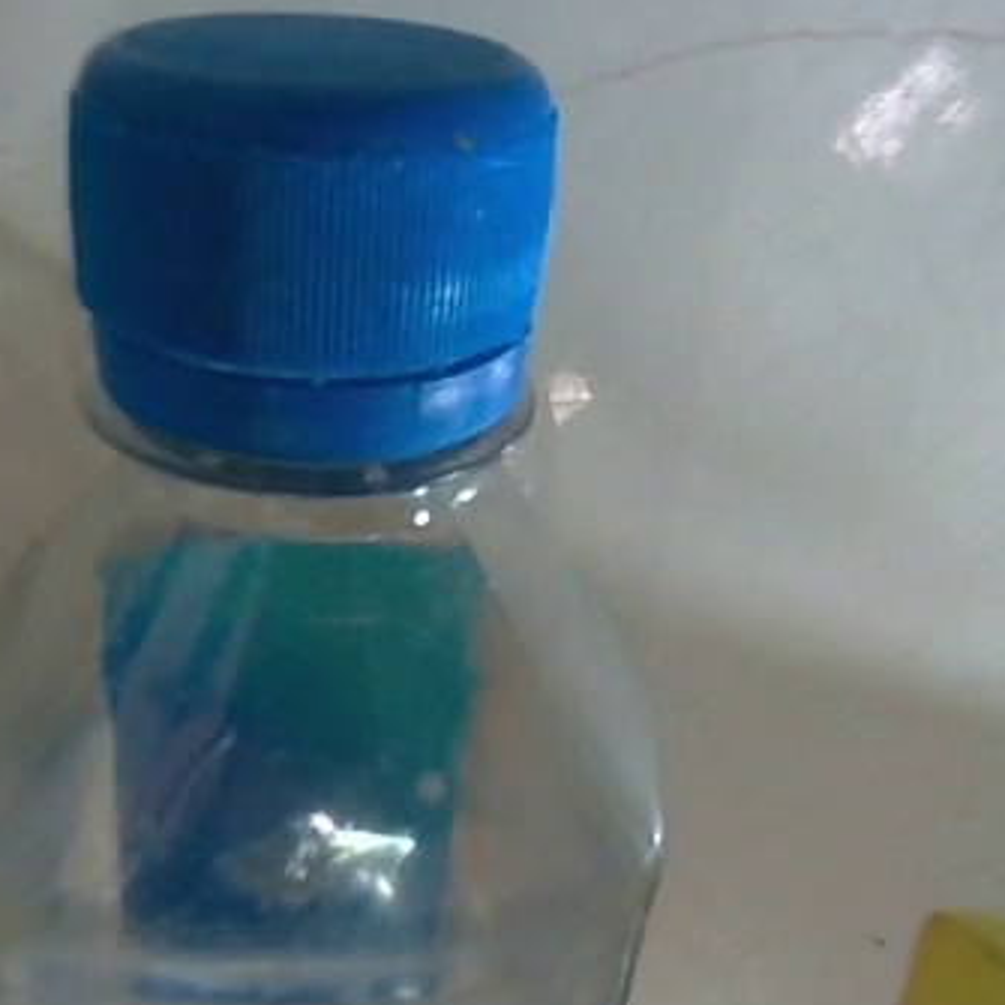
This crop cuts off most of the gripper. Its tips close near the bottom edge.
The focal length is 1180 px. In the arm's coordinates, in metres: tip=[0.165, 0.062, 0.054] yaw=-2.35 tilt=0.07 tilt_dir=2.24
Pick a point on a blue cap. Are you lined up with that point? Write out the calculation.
Blue cap: at (313, 193)
Where the gripper would land: (368, 967)
Gap right in the picture ≈ -0.004 m
Gap up in the picture ≈ 0.062 m
Picture right, in the arm's axes = (cos(yaw), sin(yaw)) = (cos(-2.35), sin(-2.35)) = (-0.703, -0.711)
Picture up, in the arm's axes = (-sin(yaw), cos(yaw)) = (0.711, -0.703)
Move = gap right · picture right + gap up · picture up = -0.004 · (-0.703, -0.711) + 0.062 · (0.711, -0.703) = (0.047, -0.041) m
Target = tip + move = (0.165, 0.062) + (0.047, -0.041) = (0.212, 0.021) m
Distance to move = √(0.047² + (-0.041)²) = 0.062 m
Lined up (within 0.02 m)? 0.062 ≥ 0.02, so no
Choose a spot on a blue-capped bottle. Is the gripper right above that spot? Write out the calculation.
Blue-capped bottle: at (313, 289)
Where the gripper would land: (368, 967)
Gap right in the picture ≈ -0.004 m
Gap up in the picture ≈ 0.057 m
Picture right, in the arm's axes = (cos(yaw), sin(yaw)) = (cos(-2.35), sin(-2.35)) = (-0.703, -0.711)
Picture up, in the arm's axes = (-sin(yaw), cos(yaw)) = (0.711, -0.703)
Move = gap right · picture right + gap up · picture up = -0.004 · (-0.703, -0.711) + 0.057 · (0.711, -0.703) = (0.043, -0.037) m
Target = tip + move = (0.165, 0.062) + (0.043, -0.037) = (0.208, 0.025) m
Distance to move = √(0.043² + (-0.037)²) = 0.057 m
Lined up (within 0.02 m)? 0.057 ≥ 0.02, so no
